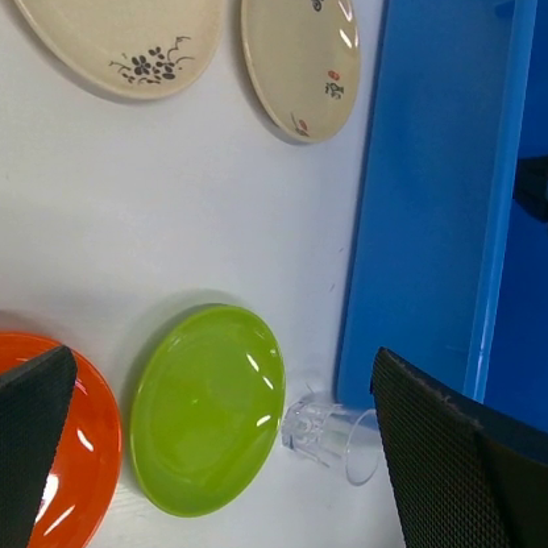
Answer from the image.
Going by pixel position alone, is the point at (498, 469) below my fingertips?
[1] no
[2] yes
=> 2
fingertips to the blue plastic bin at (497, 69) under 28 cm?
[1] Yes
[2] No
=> 2
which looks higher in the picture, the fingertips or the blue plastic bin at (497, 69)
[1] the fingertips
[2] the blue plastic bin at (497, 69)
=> 2
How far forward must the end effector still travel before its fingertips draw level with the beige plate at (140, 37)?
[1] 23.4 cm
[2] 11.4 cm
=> 1
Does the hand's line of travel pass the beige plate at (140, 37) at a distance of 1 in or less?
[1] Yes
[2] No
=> 2
